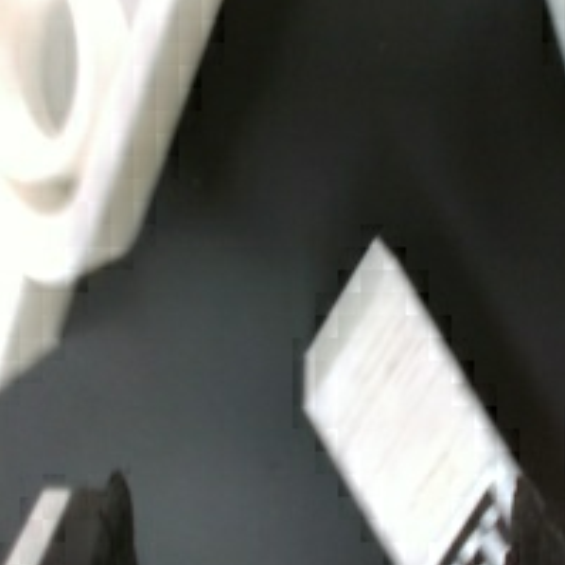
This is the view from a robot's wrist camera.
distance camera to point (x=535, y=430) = 14.0 cm.
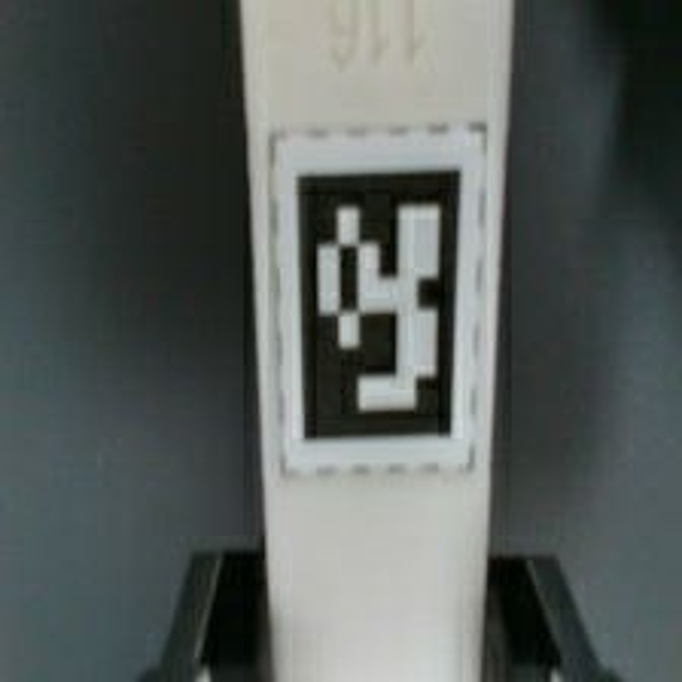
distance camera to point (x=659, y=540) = 10.4 cm.
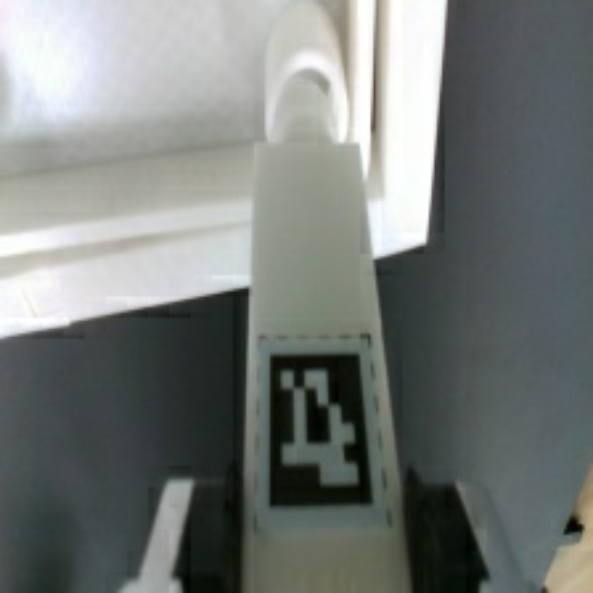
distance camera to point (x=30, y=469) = 29.4 cm.
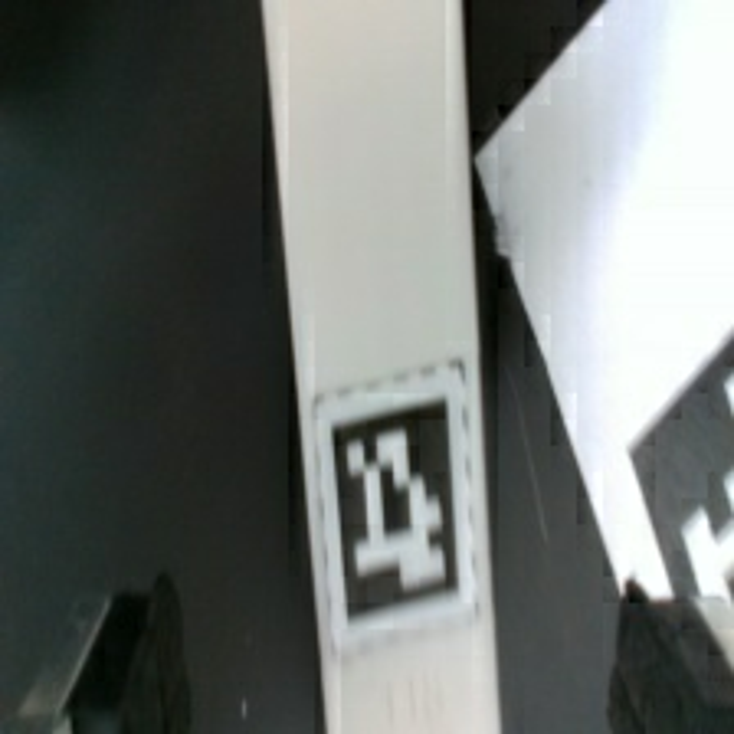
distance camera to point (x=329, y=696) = 9.1 cm.
